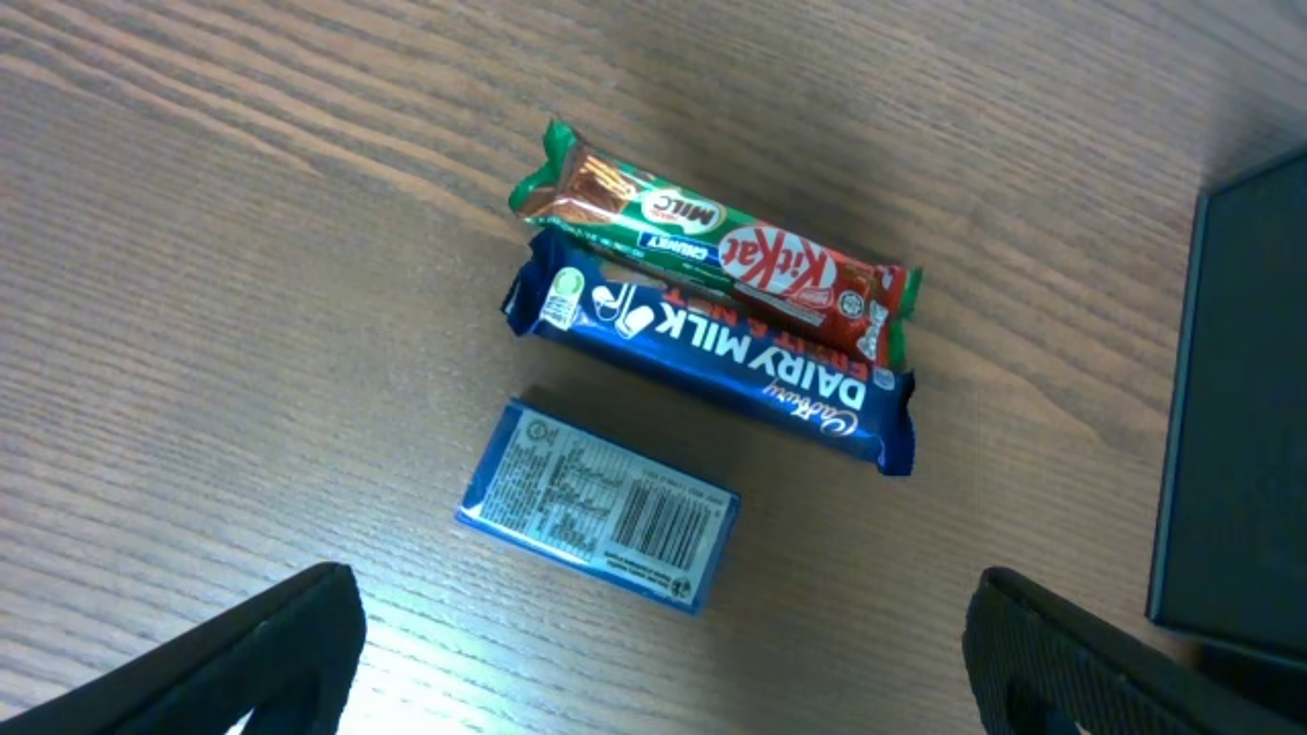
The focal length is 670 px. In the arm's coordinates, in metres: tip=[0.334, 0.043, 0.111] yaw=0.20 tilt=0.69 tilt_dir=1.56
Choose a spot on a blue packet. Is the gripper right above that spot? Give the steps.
Blue packet: pixel (568, 497)
Going straight down, the gripper lands at: (595, 557)
Error right in the picture ≈ -0.008 m
Error up in the picture ≈ 0.017 m
Picture right, in the arm's axes = (cos(yaw), sin(yaw)) = (cos(0.20), sin(0.20)) = (0.980, 0.199)
Picture up, in the arm's axes = (-sin(yaw), cos(yaw)) = (-0.199, 0.980)
Move = error right × picture right + error up × picture up = -0.008 × (0.980, 0.199) + 0.017 × (-0.199, 0.980) = (-0.011, 0.015) m
Target = tip + move = (0.334, 0.043) + (-0.011, 0.015) = (0.323, 0.058) m
Length of the move = √((-0.011)² + 0.015²) = 0.019 m
Lined up (within 0.02 m)? 0.019 < 0.02, so yes
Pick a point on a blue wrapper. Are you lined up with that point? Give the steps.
Blue wrapper: pixel (642, 325)
Going straight down, the gripper lands at: (595, 557)
Error right in the picture ≈ 0.013 m
Error up in the picture ≈ 0.071 m
Picture right, in the arm's axes = (cos(yaw), sin(yaw)) = (cos(0.20), sin(0.20)) = (0.980, 0.199)
Picture up, in the arm's axes = (-sin(yaw), cos(yaw)) = (-0.199, 0.980)
Move = error right × picture right + error up × picture up = 0.013 × (0.980, 0.199) + 0.071 × (-0.199, 0.980) = (-0.001, 0.072) m
Target = tip + move = (0.334, 0.043) + (-0.001, 0.072) = (0.333, 0.115) m
Length of the move = √((-0.001)² + 0.072²) = 0.072 m
Lined up (within 0.02 m)? 0.072 ≥ 0.02, so no
